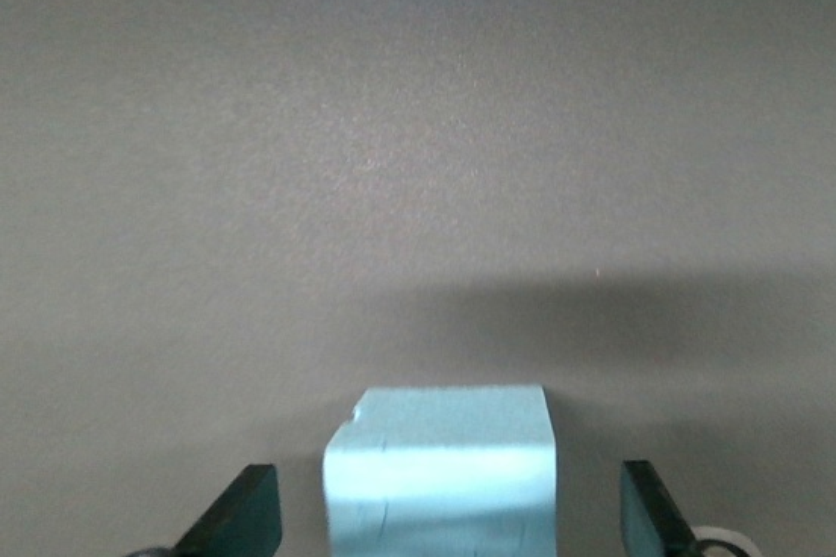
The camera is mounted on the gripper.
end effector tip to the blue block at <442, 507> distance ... 28 millimeters.
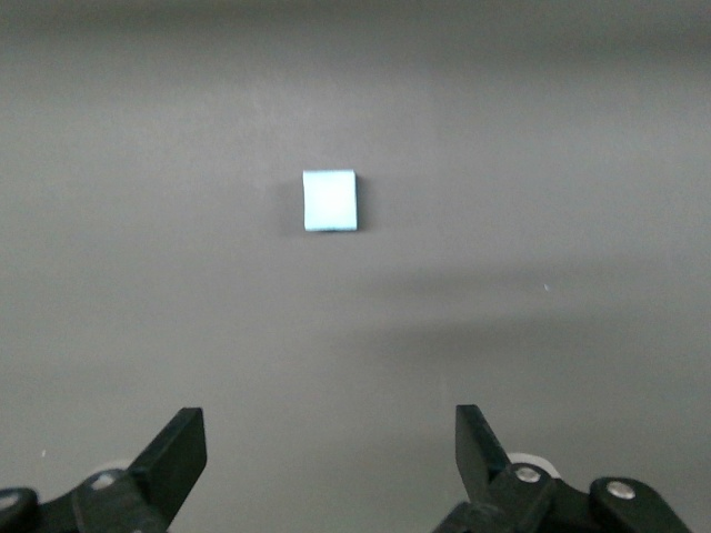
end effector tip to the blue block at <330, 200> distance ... 349 millimeters.
